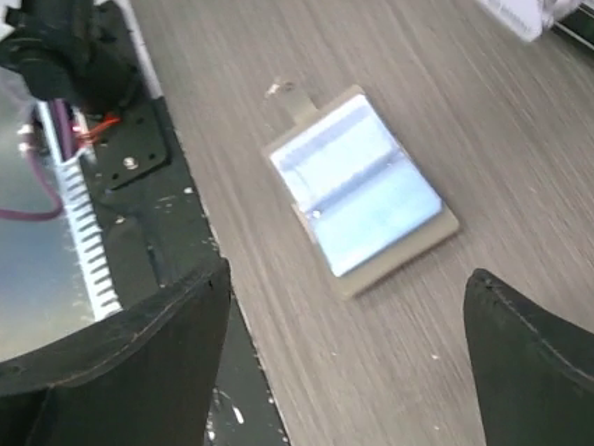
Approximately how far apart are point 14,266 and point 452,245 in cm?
40.7

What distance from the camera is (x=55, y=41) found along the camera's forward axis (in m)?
0.423

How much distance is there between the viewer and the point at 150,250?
499 mm

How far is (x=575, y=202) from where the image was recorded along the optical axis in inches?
15.22

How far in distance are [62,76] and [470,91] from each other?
326 millimetres

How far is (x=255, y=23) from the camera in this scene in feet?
1.695

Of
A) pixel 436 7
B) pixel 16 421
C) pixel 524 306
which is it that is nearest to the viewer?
pixel 16 421

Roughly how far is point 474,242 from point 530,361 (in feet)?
1.082

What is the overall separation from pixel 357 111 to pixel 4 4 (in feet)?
0.863

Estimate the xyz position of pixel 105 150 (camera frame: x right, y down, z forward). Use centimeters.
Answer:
(-17.8, -6.9, 53.2)

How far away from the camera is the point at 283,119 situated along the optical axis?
1.589 feet

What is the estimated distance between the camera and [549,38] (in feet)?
1.372

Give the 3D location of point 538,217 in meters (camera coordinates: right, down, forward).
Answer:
(0.181, -0.004, 0.393)

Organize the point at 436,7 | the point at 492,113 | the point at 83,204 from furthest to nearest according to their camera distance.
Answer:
the point at 83,204, the point at 436,7, the point at 492,113

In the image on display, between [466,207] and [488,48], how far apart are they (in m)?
0.137

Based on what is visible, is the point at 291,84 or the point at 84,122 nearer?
the point at 291,84

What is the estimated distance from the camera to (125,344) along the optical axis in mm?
91

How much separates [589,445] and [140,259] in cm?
46.5

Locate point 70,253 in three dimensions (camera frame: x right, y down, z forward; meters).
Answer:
(-0.207, 0.028, 0.527)

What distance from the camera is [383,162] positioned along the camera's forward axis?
433 millimetres

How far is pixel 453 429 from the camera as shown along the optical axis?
38.4 cm

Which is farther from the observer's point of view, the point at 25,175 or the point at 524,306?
the point at 25,175

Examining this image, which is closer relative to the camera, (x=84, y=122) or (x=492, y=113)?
(x=492, y=113)
